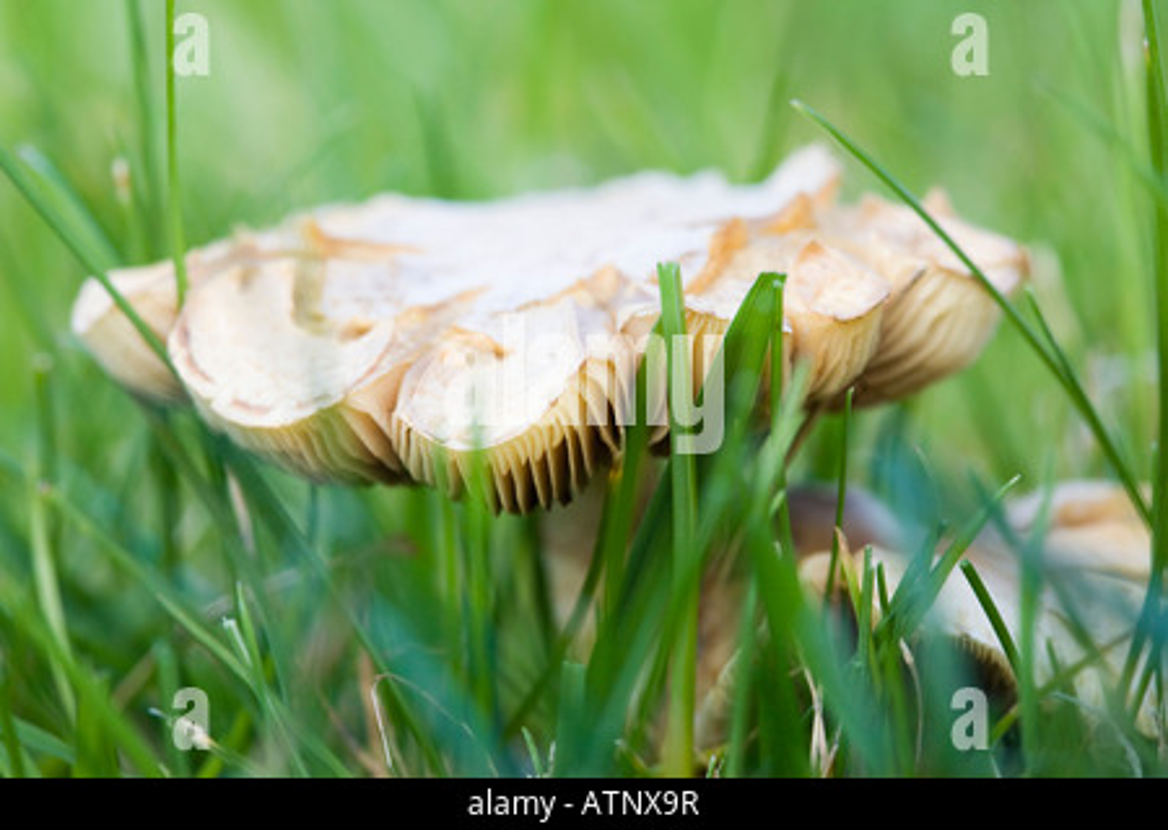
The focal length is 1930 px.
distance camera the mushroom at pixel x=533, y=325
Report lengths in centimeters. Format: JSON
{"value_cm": 12.0}
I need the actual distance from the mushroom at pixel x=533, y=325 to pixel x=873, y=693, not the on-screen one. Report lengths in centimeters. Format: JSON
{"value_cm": 3.1}
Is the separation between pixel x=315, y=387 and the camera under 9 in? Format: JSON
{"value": true}
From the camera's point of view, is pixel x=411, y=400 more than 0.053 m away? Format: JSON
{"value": true}
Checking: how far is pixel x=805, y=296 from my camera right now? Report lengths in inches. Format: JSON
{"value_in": 4.7}
